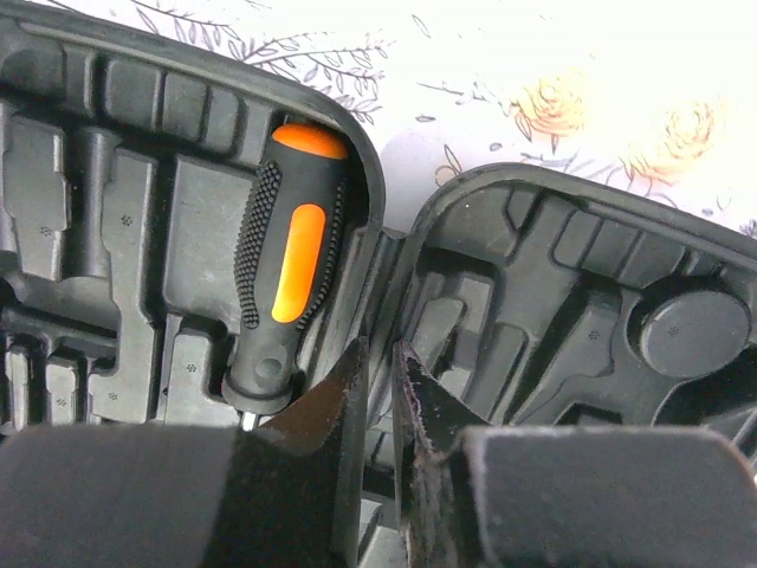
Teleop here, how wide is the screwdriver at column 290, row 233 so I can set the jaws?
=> 3.0 cm
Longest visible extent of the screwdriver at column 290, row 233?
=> 9.9 cm
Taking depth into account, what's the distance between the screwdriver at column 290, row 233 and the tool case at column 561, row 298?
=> 9.2 cm
